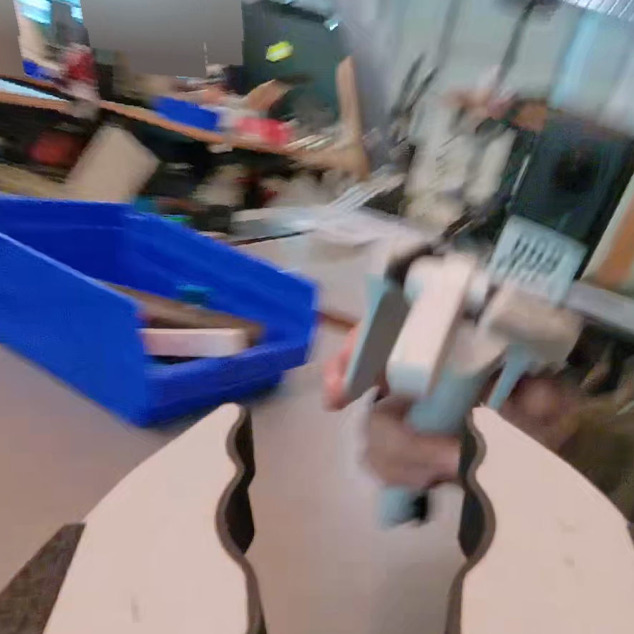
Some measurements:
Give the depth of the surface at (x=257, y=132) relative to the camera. Depth: 409.5cm.
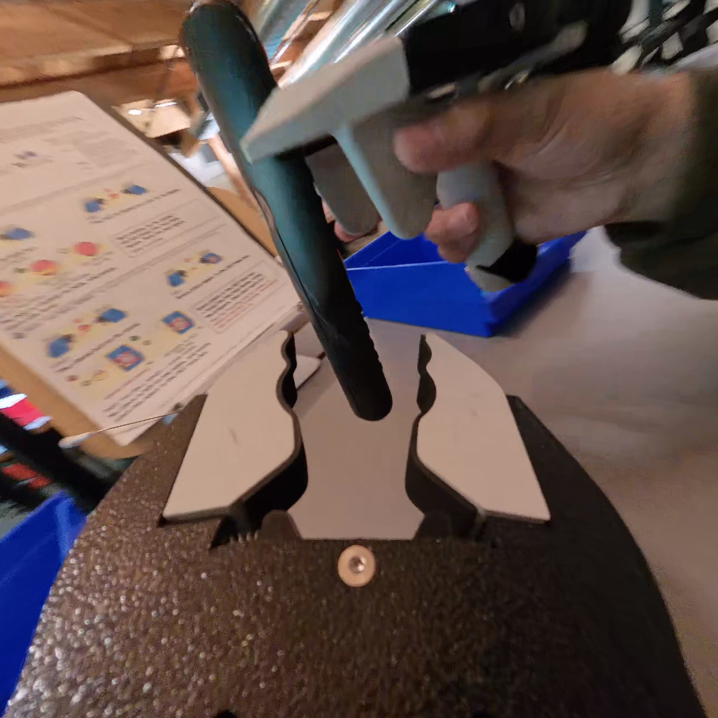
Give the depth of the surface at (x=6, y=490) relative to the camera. Depth: 123.7cm.
